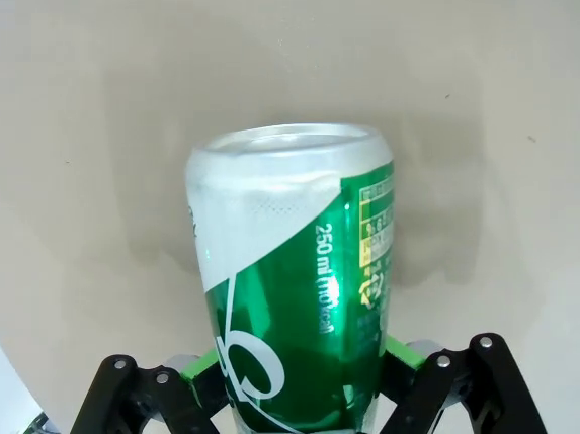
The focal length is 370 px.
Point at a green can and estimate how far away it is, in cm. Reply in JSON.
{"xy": [291, 201], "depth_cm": 6.9}
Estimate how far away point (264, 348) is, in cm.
7.9
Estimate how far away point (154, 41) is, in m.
0.128
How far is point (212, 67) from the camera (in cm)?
12.7
